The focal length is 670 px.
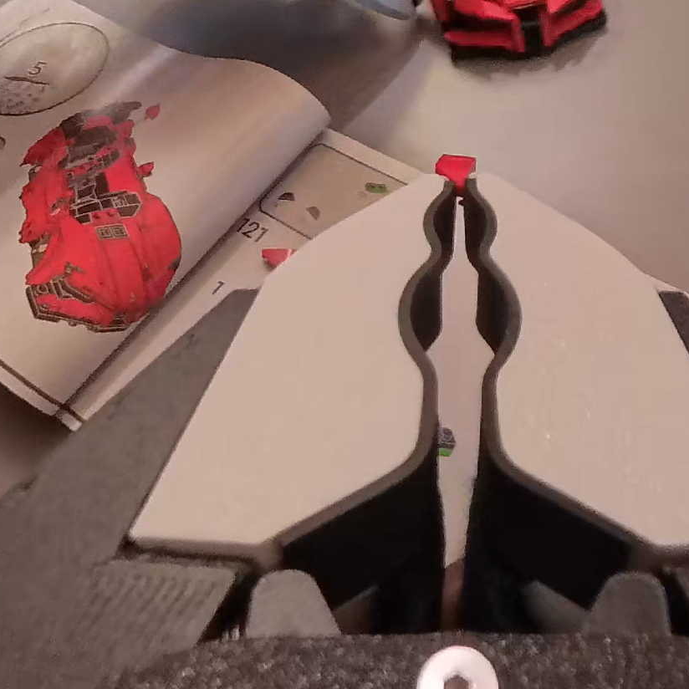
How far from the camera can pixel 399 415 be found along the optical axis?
7.9cm

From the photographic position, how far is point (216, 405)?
84 mm

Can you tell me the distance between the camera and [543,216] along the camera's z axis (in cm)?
10.6

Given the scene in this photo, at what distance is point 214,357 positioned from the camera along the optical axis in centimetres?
9.0

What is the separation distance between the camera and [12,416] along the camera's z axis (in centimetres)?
23.0

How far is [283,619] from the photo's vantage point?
0.211 ft

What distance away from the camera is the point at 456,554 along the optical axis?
0.580 ft

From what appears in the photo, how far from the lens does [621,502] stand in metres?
0.067
